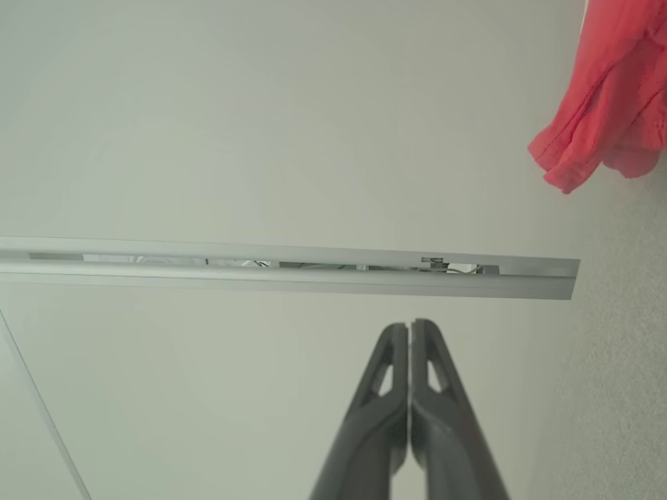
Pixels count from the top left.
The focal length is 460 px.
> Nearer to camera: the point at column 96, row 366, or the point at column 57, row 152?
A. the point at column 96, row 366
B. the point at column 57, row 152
B. the point at column 57, row 152
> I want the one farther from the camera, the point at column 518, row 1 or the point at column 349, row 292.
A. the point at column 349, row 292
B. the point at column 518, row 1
A. the point at column 349, row 292
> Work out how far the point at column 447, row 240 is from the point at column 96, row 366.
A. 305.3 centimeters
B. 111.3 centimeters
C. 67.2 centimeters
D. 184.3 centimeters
C. 67.2 centimeters
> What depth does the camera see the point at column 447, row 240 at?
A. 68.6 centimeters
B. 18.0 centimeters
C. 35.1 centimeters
A. 68.6 centimeters
